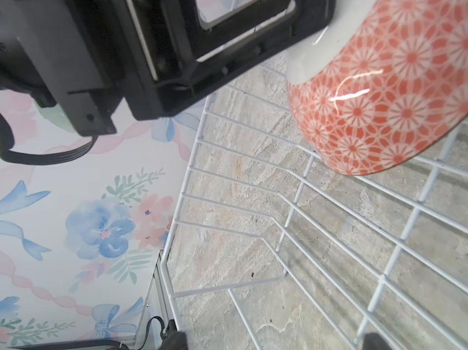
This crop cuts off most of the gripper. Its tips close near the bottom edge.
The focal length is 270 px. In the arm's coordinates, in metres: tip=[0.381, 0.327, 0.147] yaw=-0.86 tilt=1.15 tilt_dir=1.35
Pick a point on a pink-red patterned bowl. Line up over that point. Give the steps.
Pink-red patterned bowl: pixel (411, 74)
Spot straight below the gripper: (431, 326)
Gap right in the image ~ 0.054 m (measured parallel to the ground, though from here the point appears left of the landing spot)
Gap up in the image ~ 0.083 m
Image right, in the arm's axes = (cos(yaw), sin(yaw)) = (cos(-0.86), sin(-0.86)) = (0.652, -0.758)
Image up, in the arm's axes = (-sin(yaw), cos(yaw)) = (0.758, 0.652)
Move = gap right * image right + gap up * image up = 0.054 * (0.652, -0.758) + 0.083 * (0.758, 0.652) = (0.098, 0.013) m
Goal = tip + move = (0.381, 0.327) + (0.098, 0.013) = (0.479, 0.340) m
Length of the move = sqrt(0.098**2 + 0.013**2) = 0.099 m
Lined up already (within 0.02 m)? 0.099 >= 0.02, so no
